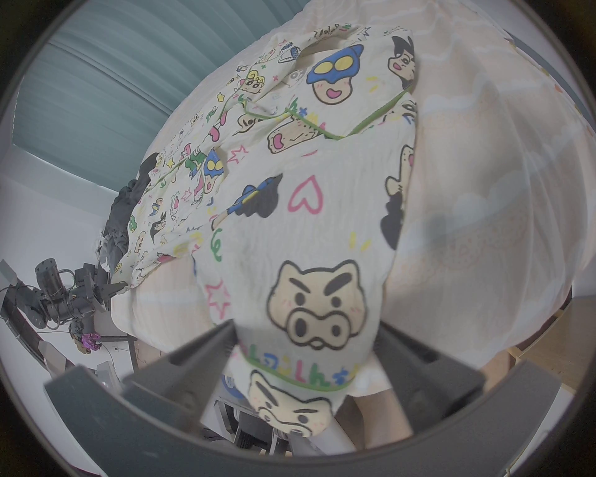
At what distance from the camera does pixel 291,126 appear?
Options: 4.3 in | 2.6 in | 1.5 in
4.3 in
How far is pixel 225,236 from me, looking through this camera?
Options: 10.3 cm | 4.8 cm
10.3 cm
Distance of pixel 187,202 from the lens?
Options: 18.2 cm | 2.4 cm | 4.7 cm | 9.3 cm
18.2 cm
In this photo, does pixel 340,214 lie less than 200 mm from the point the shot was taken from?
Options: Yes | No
Yes
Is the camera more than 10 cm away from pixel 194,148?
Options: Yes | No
Yes
